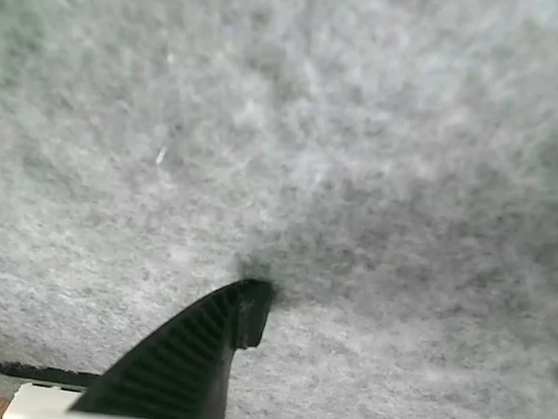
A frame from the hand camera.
Question: Estimate the distance that separates the spot at (484, 90) and the spot at (256, 300).
[A] 1.6 inches
[B] 2.6 inches
[C] 4.1 inches
Answer: B

Question: By what amount is the spot at (193, 243) deeper than the spot at (484, 90)?
[A] 1.6 inches
[B] 10.1 inches
[C] 3.0 inches
[D] 5.5 inches
Answer: A

Question: Estimate depth: the spot at (437, 382).
[A] 9.9 inches
[B] 20.3 inches
[C] 2.4 inches
[D] 4.8 inches
Answer: D

Question: Determine the distance from the spot at (207, 186) to the spot at (21, 335).
[A] 1.0 inches
[B] 0.5 inches
[C] 2.2 inches
[D] 4.8 inches
Answer: D

Question: From the viewpoint of this shot, is the spot at (228, 406) under 5 inches away?
[A] Yes
[B] No
Answer: B

